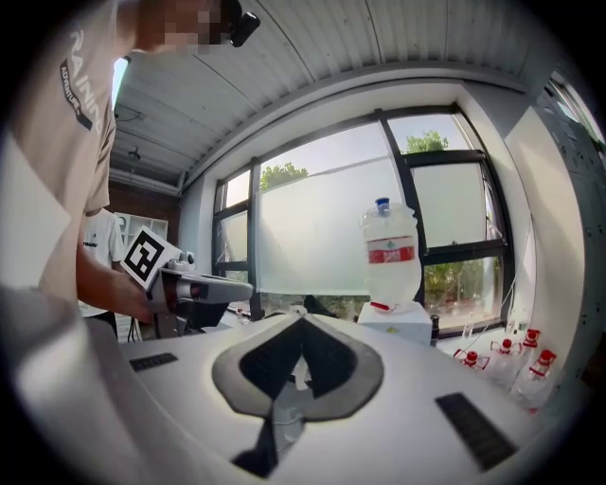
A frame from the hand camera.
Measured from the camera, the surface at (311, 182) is 1.46 metres away.
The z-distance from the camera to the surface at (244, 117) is 1.40 metres.
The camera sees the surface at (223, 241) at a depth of 2.12 metres.
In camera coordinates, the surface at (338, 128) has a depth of 1.34 metres.
